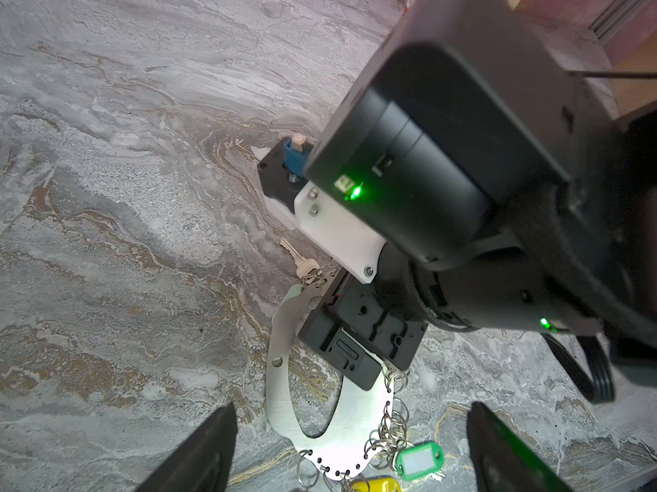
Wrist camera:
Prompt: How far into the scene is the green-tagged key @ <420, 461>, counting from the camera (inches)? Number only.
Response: 10.6

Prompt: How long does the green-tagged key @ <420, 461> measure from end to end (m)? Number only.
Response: 0.049

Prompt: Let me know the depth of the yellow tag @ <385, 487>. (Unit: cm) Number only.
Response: 25.4

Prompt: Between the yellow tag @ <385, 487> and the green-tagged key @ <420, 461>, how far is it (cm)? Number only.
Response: 3.8

